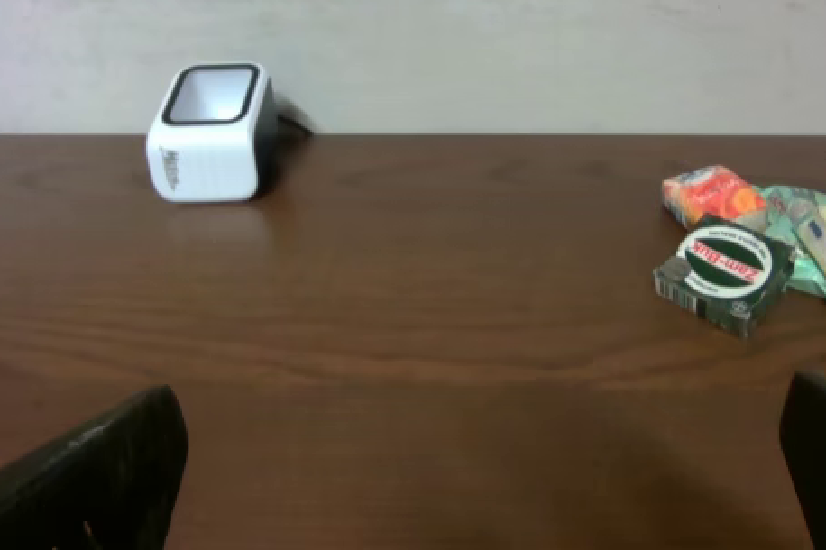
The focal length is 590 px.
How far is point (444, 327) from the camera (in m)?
0.36
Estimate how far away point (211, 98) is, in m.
0.51
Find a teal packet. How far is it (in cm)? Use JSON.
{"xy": [792, 201], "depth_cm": 42.7}
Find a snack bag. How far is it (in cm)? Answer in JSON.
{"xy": [707, 190], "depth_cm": 43.8}
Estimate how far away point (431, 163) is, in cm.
56.2
